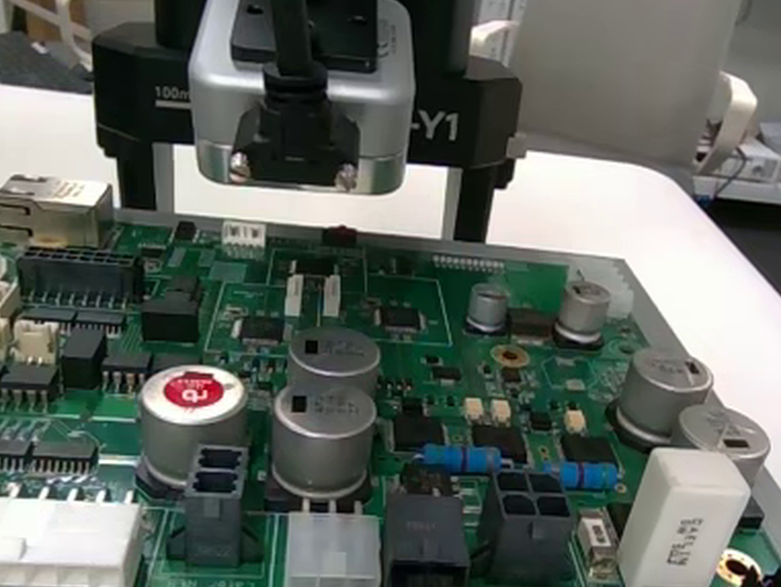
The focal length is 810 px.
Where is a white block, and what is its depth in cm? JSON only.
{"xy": [677, 518], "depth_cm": 12.3}
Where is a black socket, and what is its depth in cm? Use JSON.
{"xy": [425, 526], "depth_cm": 12.2}
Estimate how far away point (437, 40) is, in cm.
20.4
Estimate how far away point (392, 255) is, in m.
0.236
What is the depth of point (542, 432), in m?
0.169
